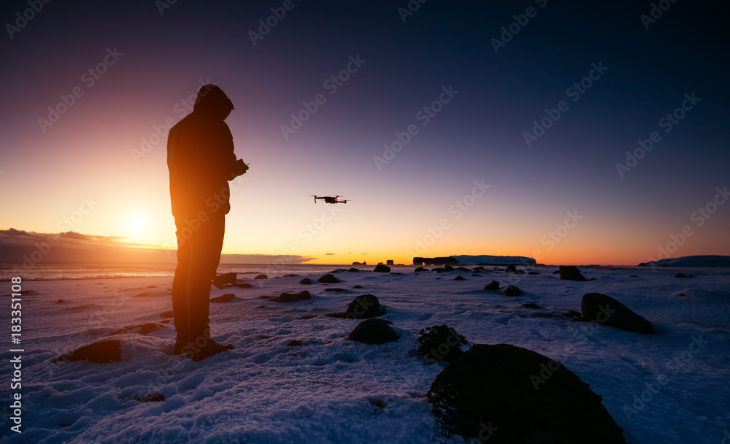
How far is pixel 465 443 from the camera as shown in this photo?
187 cm

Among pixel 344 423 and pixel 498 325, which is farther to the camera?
pixel 498 325

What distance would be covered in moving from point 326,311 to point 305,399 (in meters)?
4.46

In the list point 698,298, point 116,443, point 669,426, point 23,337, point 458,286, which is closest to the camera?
point 116,443

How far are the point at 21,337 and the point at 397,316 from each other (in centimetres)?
630

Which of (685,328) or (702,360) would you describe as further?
(685,328)

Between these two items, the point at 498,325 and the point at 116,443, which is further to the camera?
the point at 498,325

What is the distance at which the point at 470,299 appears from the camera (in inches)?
348

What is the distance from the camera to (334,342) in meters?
4.08

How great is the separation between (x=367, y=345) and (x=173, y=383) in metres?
2.24

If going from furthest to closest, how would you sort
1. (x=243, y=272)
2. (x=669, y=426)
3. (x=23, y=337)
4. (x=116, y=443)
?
(x=243, y=272) > (x=23, y=337) > (x=669, y=426) > (x=116, y=443)

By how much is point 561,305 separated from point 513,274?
10.6 m

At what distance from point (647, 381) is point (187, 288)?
203 inches

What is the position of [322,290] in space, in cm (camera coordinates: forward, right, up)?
(1094, -159, -255)

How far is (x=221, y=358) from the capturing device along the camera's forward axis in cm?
338

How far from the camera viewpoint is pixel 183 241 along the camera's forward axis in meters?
3.48

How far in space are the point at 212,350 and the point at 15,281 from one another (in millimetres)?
16747

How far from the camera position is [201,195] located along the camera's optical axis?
3.50 m

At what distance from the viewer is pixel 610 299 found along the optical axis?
5910 mm

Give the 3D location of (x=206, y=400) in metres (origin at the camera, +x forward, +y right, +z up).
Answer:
(2.35, -1.27, -1.43)

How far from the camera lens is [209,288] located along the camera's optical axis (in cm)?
358

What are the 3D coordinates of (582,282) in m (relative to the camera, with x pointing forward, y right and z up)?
(10.89, 8.07, -2.26)

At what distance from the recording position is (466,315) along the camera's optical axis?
246 inches
